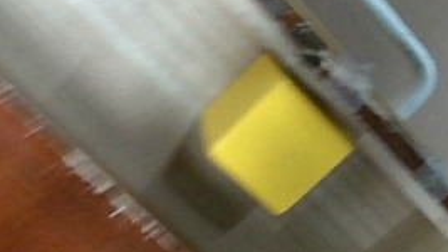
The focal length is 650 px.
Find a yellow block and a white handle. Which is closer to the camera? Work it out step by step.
Yellow block: at (270, 138), depth: about 27.0 cm
White handle: at (411, 99), depth: about 48.0 cm
Compare the depths: 27.0 < 48.0
Closer to the camera: yellow block
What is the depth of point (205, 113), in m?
0.300
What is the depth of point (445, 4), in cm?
46.5
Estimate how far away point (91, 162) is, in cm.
24.9
